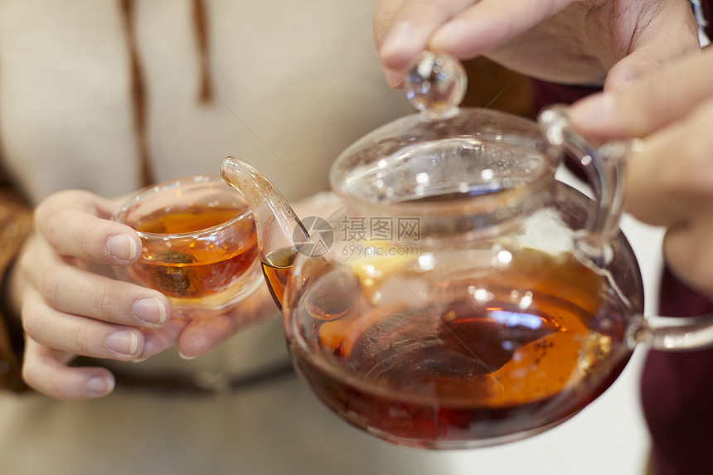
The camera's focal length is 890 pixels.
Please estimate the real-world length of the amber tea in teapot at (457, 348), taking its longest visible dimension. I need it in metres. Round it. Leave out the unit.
0.12
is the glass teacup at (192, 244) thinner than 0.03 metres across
Nope.
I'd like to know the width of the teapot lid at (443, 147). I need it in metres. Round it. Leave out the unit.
0.08
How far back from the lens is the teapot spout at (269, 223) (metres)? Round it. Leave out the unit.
0.38
